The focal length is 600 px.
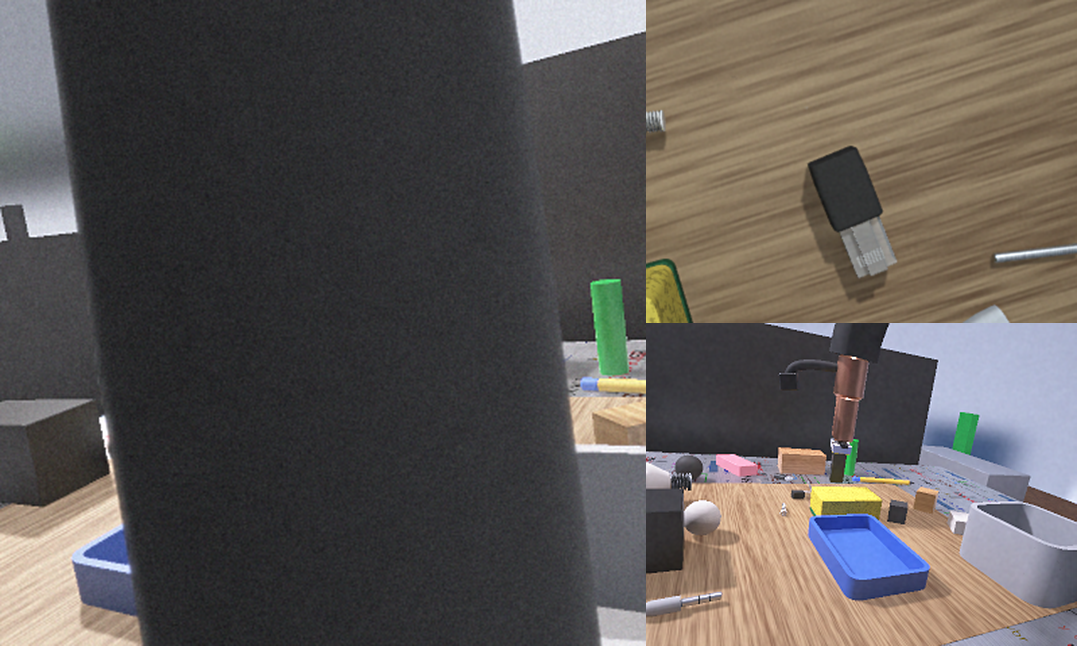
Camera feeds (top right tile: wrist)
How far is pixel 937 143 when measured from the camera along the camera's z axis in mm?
176

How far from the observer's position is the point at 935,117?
0.573 ft

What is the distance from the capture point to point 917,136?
17.4 cm

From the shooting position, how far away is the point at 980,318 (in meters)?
0.18

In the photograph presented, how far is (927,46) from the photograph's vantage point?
17.3cm

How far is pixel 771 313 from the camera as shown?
0.564ft

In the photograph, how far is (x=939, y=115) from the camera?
0.17 metres

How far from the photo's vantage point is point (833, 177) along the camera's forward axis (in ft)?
0.52
